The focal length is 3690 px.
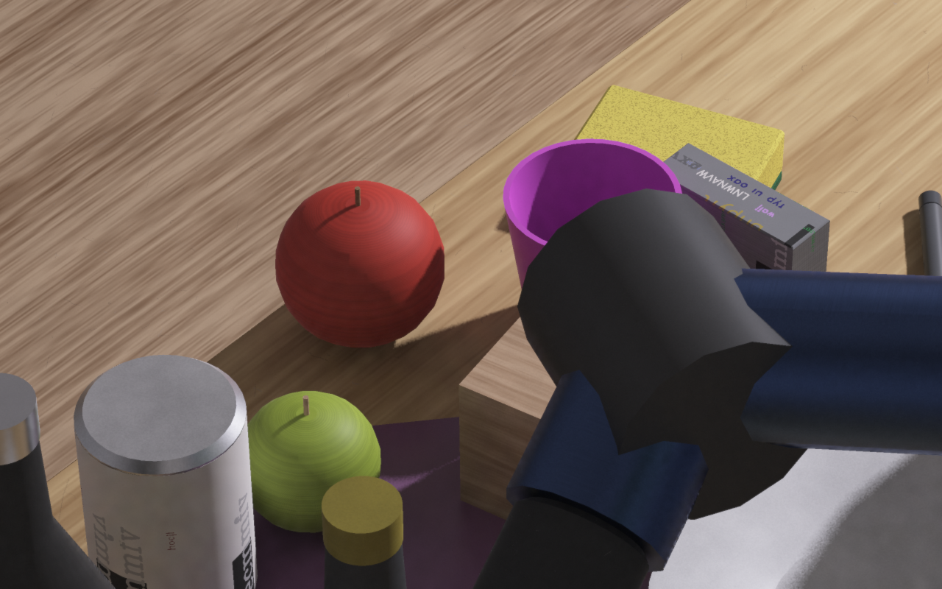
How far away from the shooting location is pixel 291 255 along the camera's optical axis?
173.8 cm

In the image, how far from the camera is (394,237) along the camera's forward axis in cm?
172.9

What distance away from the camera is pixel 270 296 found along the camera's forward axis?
2.904m

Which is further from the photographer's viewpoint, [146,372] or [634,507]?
[146,372]

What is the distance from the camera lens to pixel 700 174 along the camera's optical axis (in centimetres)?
175.7

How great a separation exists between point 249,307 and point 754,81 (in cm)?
103.0

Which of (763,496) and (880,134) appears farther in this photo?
(880,134)

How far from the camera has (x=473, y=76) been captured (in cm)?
310.8

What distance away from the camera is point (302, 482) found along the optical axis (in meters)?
1.639

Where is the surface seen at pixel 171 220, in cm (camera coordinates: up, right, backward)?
(6.0, -24.1, -297.3)

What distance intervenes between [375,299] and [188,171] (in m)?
1.308

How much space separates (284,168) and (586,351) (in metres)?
1.778

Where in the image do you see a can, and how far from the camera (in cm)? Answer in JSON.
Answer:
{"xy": [166, 475], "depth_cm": 155.7}

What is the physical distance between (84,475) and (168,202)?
1416mm

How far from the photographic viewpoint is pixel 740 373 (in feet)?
4.063

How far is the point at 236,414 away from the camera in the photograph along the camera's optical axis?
1.578 meters

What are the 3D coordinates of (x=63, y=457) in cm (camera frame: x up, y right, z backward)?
(-12.2, -30.6, -277.1)

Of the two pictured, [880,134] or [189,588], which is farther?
[880,134]
